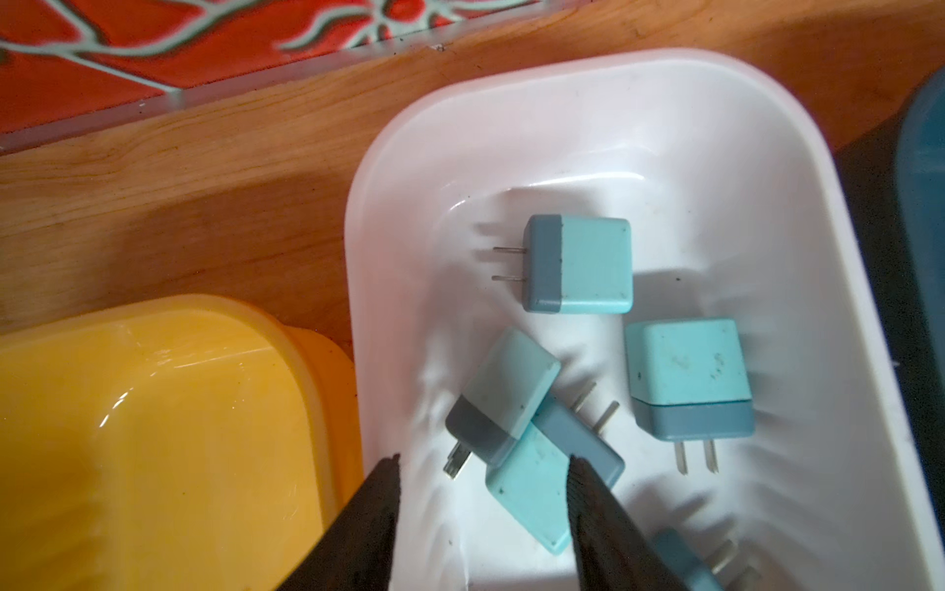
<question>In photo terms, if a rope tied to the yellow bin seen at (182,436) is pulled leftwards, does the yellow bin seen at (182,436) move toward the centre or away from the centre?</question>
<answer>Away from the centre</answer>
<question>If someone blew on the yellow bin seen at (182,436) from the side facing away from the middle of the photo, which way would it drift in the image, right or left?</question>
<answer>Right</answer>
